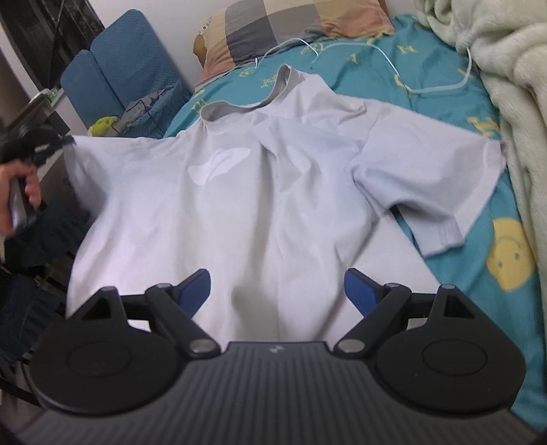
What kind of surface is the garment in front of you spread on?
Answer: A bed with a teal patterned cover
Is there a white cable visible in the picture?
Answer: Yes, a white cable runs along the far part of the scene.
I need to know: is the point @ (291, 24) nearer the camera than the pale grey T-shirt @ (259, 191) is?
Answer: no
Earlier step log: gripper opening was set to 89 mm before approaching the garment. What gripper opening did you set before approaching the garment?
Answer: 89 mm
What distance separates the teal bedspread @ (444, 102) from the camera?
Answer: about 11.8 in
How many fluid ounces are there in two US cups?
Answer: 16 fluid ounces
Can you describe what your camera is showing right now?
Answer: A pale long-sleeved or short-sleeved top is spread out on a teal patterned bed, with black gripper fingers in the foreground and a blue chair in the background.
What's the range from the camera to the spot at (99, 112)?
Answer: about 43.6 in
